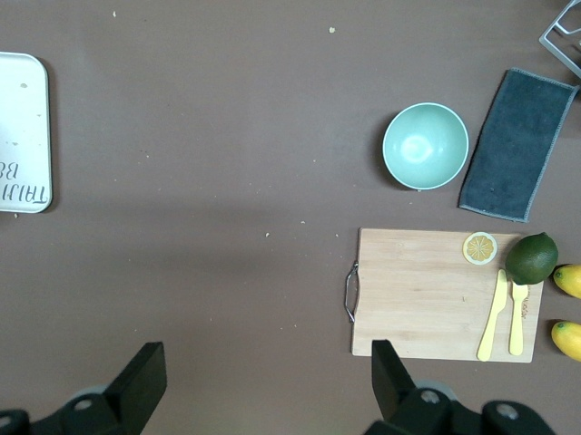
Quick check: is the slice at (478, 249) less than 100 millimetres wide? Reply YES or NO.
YES
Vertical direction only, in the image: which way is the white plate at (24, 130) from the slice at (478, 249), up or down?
up
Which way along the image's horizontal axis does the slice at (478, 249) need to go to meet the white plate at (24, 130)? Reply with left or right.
left
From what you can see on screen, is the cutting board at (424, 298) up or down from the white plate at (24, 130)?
down
